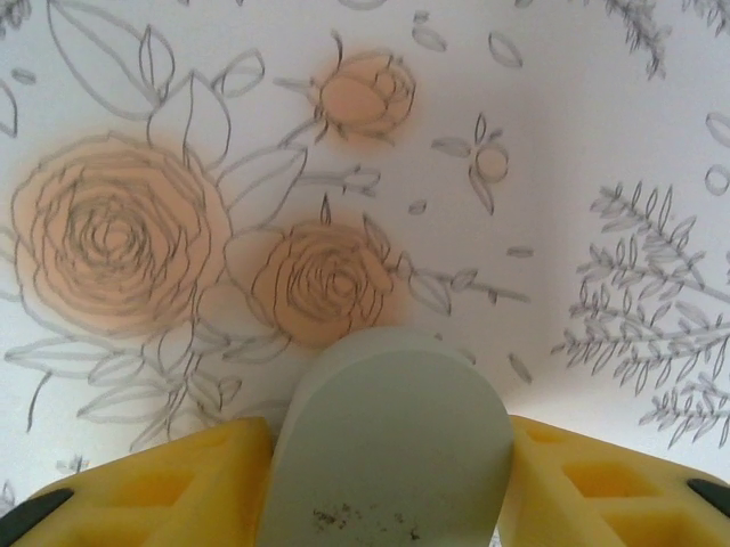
Of the spot at (462, 54) and the pale green charging case located at (386, 440), the camera is closer to the pale green charging case located at (386, 440).
The distance separating the spot at (373, 463) and the spot at (388, 152) is roughly 6 cm.
Measured point to point, the spot at (434, 405) and the pale green charging case located at (386, 440) are 1 cm apart.
The estimated distance from the spot at (400, 423) to the spot at (462, 54) is 7 cm.
From the lens, the spot at (237, 261) is about 9 cm away.
The segment joining the spot at (237, 261) and the spot at (535, 432) has a length of 6 cm.
